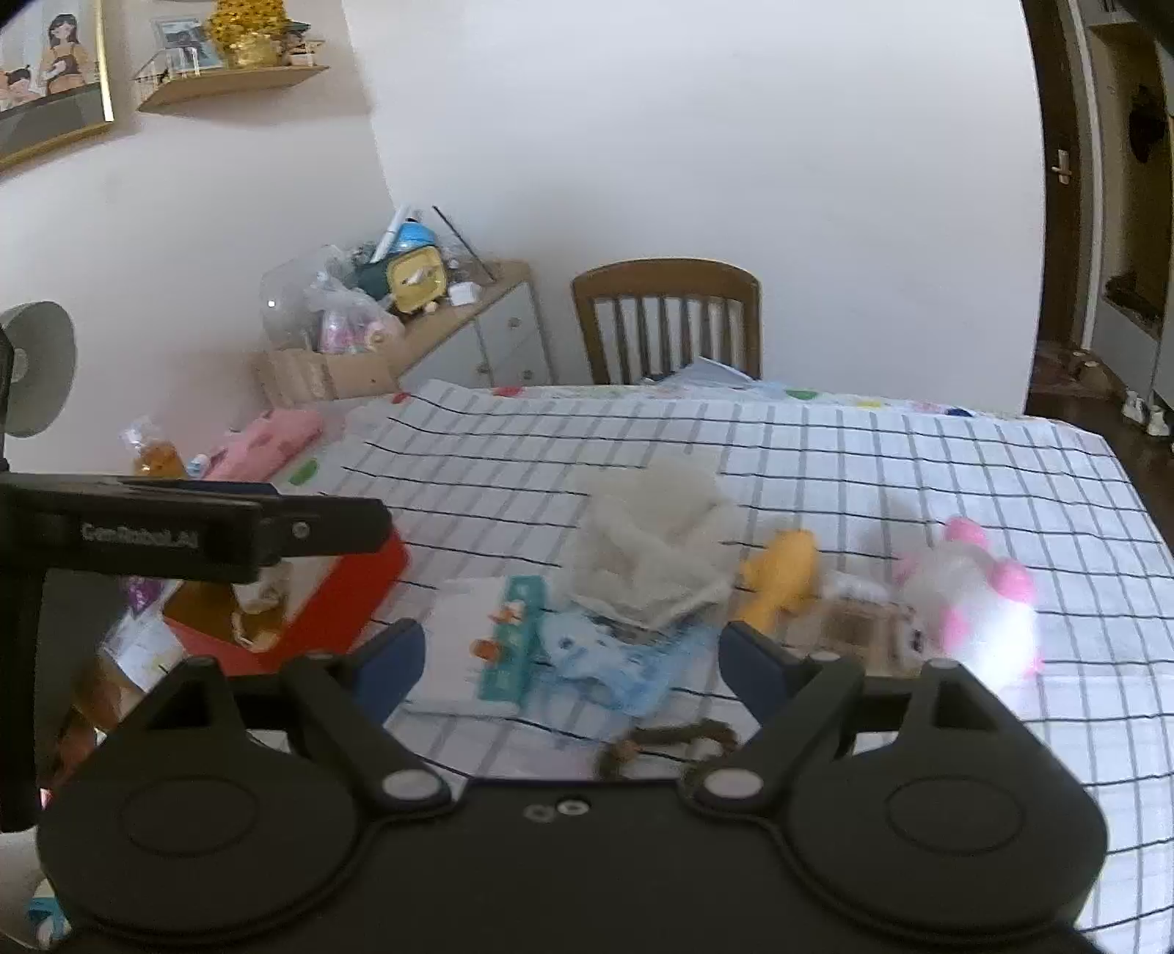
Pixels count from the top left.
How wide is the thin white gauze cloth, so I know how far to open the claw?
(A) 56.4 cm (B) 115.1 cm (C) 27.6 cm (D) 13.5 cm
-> (D)
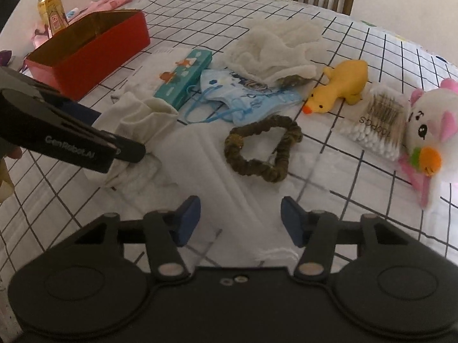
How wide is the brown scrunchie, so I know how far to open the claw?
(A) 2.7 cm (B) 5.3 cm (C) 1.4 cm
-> (B)
